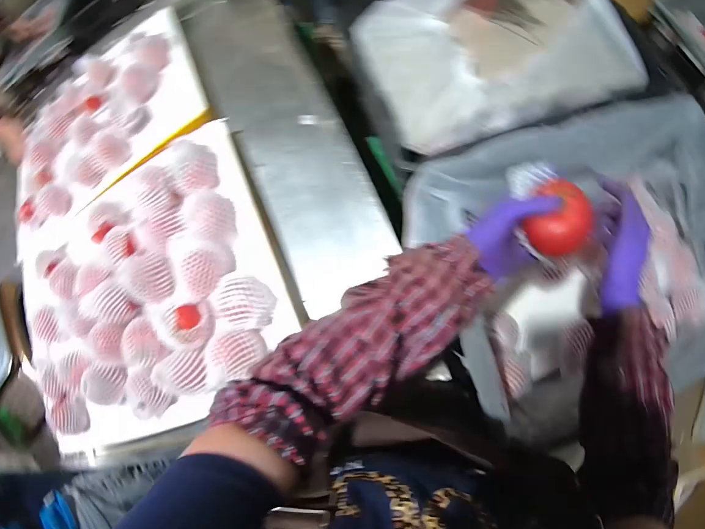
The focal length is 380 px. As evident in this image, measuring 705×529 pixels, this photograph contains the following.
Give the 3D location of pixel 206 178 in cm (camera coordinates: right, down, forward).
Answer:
(-23.2, -13.6, 55.7)

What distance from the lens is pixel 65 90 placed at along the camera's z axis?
0.689 meters

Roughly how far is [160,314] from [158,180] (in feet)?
0.713

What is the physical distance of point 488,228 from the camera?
13.15 inches

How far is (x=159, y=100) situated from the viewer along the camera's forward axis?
65.3cm

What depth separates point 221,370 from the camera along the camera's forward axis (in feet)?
1.480

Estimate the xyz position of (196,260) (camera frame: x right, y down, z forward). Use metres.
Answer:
(-0.212, -0.003, 0.483)

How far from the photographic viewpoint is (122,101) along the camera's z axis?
0.657 meters

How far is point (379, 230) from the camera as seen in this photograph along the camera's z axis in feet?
1.770

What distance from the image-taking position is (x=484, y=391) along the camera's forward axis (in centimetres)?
36.7

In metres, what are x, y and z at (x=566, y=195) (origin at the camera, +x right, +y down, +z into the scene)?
(0.204, -0.062, 0.310)

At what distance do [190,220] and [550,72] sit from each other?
56.0 centimetres

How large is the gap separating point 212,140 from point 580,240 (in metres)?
0.559

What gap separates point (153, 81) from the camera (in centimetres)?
66.8

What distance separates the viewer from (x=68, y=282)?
54.0 cm
